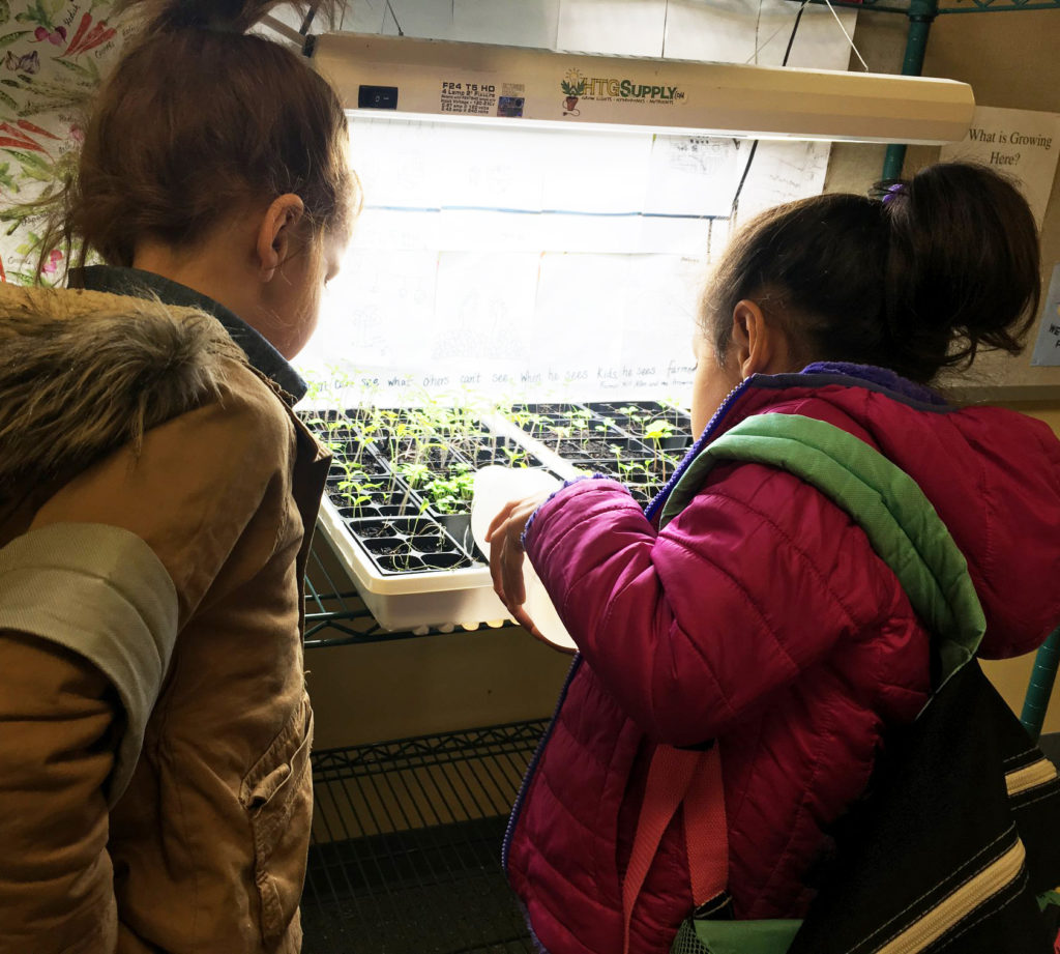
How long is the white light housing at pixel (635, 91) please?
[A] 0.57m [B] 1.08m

[A] 0.57m

